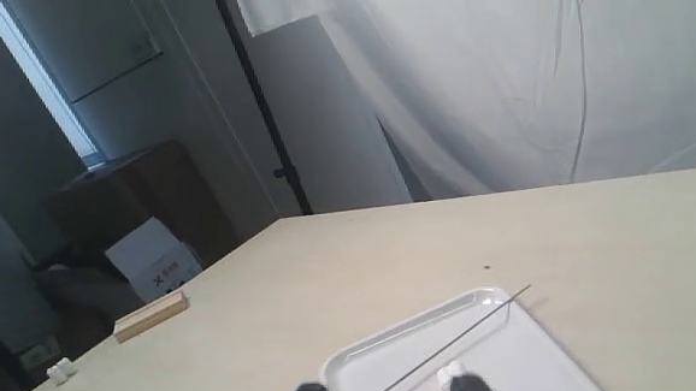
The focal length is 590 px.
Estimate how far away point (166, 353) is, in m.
0.804
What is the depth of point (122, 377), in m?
0.793
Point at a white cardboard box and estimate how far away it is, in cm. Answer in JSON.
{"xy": [151, 258], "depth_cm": 179.0}
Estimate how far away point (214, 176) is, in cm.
201.7
